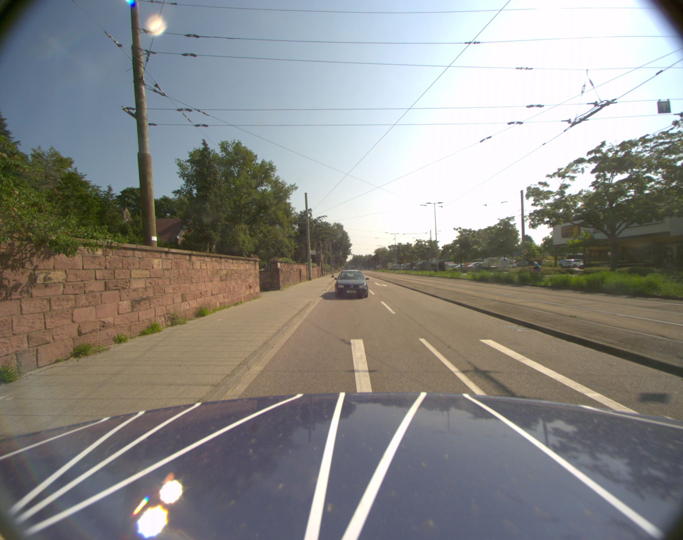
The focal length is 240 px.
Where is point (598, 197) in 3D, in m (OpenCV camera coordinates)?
(23.26, -6.81, 21.81)

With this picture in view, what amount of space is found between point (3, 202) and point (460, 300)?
501 inches

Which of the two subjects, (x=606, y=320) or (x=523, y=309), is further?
(x=523, y=309)

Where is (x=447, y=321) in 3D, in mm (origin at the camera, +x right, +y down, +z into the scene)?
(3266, 1528, 7526)

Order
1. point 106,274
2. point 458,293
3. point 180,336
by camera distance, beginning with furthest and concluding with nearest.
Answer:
point 458,293, point 180,336, point 106,274

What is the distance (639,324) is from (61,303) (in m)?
12.2

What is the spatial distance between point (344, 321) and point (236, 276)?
4.99m

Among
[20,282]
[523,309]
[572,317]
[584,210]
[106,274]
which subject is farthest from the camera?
[584,210]

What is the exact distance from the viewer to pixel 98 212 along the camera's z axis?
95.2 ft

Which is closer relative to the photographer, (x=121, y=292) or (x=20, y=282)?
(x=20, y=282)

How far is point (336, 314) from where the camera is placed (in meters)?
8.52

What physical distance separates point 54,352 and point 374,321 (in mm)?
6684

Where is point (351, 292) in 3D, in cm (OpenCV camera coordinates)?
(45, 101, 1240)

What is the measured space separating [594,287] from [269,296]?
16.2m

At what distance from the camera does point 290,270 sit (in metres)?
20.6

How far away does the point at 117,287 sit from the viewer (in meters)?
4.71

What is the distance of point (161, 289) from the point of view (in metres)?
5.81

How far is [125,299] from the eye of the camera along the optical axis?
4.85 metres

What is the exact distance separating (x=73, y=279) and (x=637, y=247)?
41.8 metres

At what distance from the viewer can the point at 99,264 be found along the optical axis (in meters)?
4.37

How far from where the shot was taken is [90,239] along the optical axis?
12.6ft

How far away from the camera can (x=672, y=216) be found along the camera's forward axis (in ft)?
59.8

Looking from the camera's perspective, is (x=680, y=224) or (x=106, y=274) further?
(x=680, y=224)
